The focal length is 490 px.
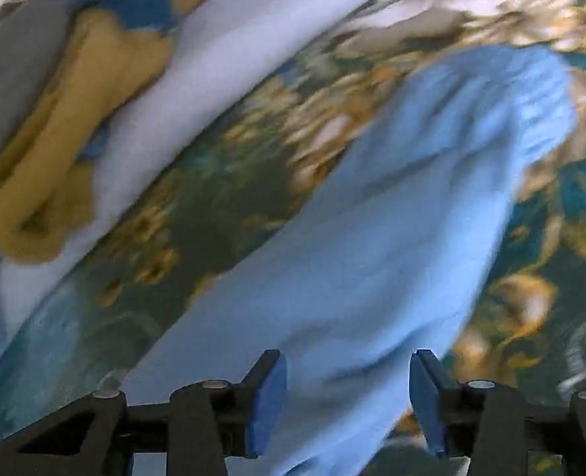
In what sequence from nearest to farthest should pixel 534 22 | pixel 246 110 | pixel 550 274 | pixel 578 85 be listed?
1. pixel 550 274
2. pixel 578 85
3. pixel 534 22
4. pixel 246 110

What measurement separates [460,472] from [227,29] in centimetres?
41.4

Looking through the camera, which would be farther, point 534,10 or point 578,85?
point 534,10

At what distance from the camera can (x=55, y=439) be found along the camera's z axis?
0.254 ft

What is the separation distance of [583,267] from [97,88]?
0.395 meters

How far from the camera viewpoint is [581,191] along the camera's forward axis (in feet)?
0.803

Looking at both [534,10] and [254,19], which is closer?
[534,10]

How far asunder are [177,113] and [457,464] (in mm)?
364

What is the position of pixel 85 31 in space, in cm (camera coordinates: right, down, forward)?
(-21.3, -20.6, 43.7)

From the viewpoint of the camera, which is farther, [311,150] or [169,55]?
[169,55]

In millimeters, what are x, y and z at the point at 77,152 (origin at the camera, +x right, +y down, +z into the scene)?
(-186, -73, 394)

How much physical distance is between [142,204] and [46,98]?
0.137 metres

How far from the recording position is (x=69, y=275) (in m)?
0.454

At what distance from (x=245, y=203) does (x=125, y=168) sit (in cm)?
13.7

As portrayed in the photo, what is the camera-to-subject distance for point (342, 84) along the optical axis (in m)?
0.395

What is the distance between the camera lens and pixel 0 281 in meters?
0.434

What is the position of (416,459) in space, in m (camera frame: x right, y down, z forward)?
(0.058, 0.108, 0.218)

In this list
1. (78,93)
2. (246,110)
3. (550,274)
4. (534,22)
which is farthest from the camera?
(246,110)

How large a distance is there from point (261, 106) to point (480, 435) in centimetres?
39.5

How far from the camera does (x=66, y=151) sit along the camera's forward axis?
384 millimetres

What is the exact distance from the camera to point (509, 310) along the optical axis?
23.4cm

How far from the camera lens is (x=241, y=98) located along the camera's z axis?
454mm

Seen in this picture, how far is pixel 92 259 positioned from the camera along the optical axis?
1.461 feet
